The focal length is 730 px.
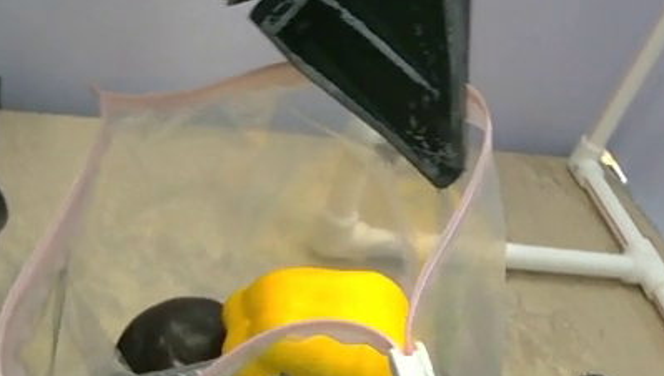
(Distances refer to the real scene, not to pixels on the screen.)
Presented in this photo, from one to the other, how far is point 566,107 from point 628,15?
13.0 cm

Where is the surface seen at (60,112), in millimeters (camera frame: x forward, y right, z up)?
(729, -248, 69)

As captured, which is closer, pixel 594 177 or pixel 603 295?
pixel 603 295

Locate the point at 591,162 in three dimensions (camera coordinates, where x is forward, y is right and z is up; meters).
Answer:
(0.860, 0.320, 0.033)

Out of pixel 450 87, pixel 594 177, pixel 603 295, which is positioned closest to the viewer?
pixel 450 87

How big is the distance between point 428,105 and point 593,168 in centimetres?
67.5

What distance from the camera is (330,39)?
0.795 ft

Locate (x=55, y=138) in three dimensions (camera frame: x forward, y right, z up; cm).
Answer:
(66.6, -23.2, 4.0)

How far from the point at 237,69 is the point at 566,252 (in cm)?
37.3

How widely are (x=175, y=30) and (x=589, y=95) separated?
1.617 ft

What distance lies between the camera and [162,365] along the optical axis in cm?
32.4

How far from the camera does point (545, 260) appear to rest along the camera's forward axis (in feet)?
2.279

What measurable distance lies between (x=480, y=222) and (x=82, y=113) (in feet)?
1.813

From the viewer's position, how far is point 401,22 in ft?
0.759

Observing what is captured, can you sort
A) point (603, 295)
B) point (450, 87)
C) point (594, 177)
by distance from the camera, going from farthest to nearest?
point (594, 177) > point (603, 295) > point (450, 87)

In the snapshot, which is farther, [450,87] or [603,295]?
[603,295]

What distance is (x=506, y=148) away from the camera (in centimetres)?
89.6

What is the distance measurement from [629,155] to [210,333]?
2.530ft

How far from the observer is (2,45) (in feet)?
2.221

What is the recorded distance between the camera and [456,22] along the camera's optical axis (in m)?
0.228

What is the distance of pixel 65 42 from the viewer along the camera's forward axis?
0.684 metres

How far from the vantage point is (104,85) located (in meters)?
0.723
